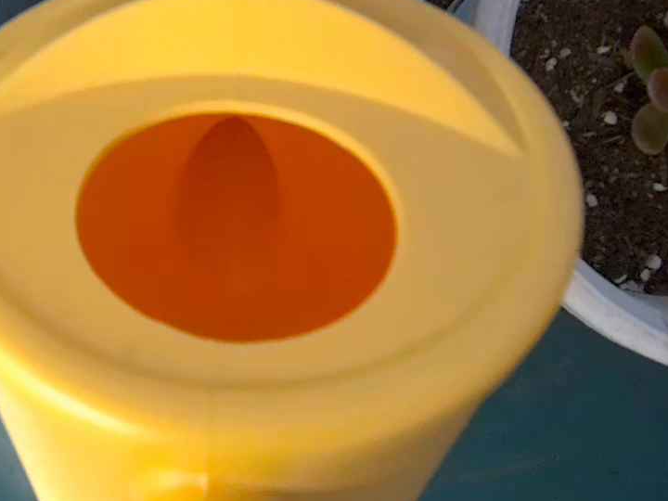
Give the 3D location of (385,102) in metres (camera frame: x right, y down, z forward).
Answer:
(0.006, -0.021, 0.100)

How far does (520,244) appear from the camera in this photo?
85 millimetres

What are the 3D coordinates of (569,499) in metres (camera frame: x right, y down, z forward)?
(0.115, 0.122, 0.372)

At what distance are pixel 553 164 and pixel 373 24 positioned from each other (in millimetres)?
31

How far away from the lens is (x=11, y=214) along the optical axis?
7.1 centimetres

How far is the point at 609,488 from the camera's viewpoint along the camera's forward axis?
0.374 m

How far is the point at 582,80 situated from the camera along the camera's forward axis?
0.252 m

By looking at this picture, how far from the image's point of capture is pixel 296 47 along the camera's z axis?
100 millimetres

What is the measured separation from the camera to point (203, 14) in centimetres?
9.7

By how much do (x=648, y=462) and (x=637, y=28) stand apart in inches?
8.65

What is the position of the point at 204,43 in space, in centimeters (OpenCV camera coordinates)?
(-2.1, -3.0, 9.7)

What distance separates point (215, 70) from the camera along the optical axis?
0.317 feet

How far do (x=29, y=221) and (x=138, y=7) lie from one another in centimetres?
3.9

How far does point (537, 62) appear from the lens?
25.0 centimetres

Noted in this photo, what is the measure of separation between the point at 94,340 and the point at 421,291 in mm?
39

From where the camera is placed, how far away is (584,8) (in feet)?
0.818
